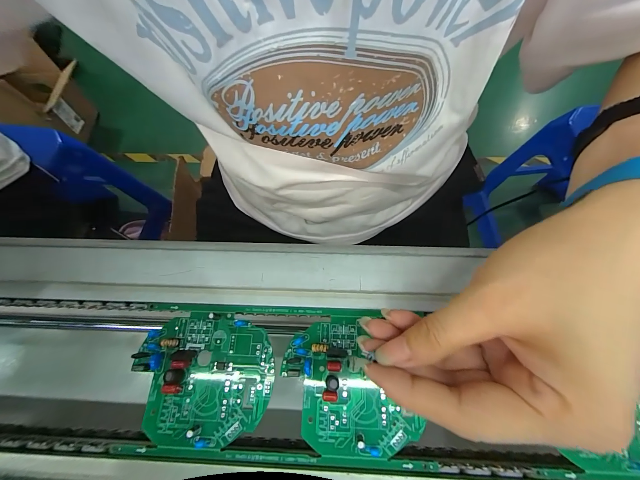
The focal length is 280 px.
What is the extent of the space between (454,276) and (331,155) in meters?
0.130

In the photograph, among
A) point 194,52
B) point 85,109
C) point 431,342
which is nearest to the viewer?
point 431,342

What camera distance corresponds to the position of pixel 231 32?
0.153m

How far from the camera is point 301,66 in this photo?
0.166 metres

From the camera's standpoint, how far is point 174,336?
200mm

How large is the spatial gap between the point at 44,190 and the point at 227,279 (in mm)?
635

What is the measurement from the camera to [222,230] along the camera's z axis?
1.548ft

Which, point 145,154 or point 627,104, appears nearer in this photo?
point 627,104

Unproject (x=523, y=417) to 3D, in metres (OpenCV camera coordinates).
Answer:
(0.074, 0.065, 0.100)

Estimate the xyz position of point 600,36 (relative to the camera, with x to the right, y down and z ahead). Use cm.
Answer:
(17.5, -12.6, 17.1)

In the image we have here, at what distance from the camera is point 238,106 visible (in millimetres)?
187

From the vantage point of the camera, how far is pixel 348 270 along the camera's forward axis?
0.204m

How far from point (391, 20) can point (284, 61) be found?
0.063 m

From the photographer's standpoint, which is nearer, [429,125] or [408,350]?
[408,350]

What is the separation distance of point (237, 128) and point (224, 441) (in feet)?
0.723

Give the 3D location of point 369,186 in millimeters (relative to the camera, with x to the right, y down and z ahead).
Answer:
(49, -52, 267)

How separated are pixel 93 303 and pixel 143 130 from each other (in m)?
1.294

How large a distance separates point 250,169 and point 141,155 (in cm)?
117.3

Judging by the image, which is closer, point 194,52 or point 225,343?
point 194,52

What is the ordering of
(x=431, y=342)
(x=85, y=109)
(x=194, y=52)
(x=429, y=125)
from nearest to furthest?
(x=431, y=342) → (x=194, y=52) → (x=429, y=125) → (x=85, y=109)

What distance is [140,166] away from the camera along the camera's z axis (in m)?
1.152

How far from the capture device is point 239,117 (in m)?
0.200

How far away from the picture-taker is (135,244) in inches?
8.60
